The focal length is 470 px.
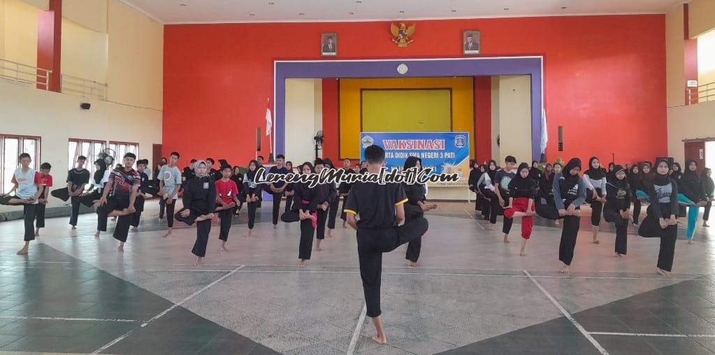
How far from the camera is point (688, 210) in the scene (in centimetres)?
884

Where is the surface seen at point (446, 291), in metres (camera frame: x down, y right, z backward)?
(1.30, 1.01, -5.39)

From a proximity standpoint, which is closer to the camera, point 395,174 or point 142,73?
point 395,174

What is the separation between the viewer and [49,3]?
1442cm

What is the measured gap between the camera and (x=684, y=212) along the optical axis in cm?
1217

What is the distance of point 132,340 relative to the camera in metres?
3.83

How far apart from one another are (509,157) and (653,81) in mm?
13164

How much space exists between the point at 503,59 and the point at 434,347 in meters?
16.9

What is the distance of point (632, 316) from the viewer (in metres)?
4.45

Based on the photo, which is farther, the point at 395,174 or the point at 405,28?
the point at 405,28

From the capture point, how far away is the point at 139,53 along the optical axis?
1836 cm

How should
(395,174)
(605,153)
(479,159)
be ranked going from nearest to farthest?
(395,174) → (605,153) → (479,159)

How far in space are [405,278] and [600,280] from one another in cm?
242

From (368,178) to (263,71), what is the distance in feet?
54.3

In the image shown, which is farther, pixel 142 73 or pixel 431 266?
pixel 142 73

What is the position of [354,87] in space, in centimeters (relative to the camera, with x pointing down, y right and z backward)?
(-434, -17, -2283)

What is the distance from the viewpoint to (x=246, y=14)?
60.9 ft

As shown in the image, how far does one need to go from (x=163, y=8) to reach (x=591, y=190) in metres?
16.7

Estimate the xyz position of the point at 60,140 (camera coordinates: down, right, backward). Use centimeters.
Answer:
(-112, -909, -1446)

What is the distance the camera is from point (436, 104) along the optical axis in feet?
74.5

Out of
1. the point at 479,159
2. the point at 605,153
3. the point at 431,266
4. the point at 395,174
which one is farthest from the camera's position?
the point at 479,159

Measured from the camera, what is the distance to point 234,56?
19.4m

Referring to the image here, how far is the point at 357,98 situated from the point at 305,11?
575 centimetres
